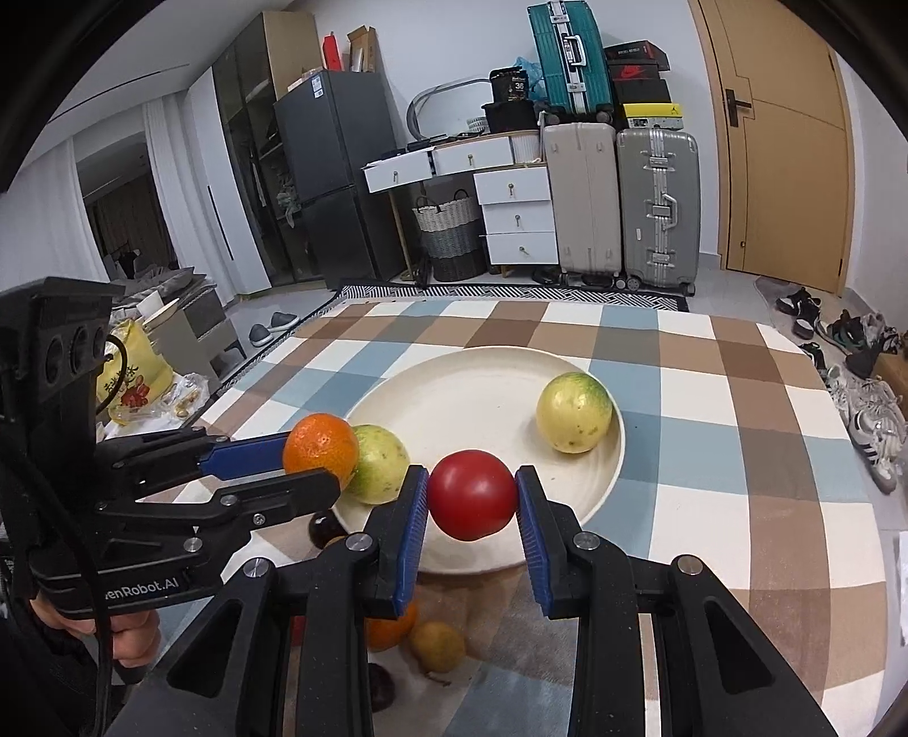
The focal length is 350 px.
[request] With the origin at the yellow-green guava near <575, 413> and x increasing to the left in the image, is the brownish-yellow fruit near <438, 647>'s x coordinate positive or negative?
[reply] Positive.
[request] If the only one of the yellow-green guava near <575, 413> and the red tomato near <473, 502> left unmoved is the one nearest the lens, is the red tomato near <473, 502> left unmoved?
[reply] Yes.
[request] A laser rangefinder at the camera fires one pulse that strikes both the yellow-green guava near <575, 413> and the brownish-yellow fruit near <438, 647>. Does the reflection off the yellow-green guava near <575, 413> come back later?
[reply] Yes.
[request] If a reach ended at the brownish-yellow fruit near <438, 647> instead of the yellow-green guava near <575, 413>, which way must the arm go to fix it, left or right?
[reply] Right.
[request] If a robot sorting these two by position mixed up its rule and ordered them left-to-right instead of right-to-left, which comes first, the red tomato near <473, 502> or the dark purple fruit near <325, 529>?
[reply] The dark purple fruit.
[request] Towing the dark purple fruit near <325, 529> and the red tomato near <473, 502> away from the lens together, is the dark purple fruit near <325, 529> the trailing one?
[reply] No.
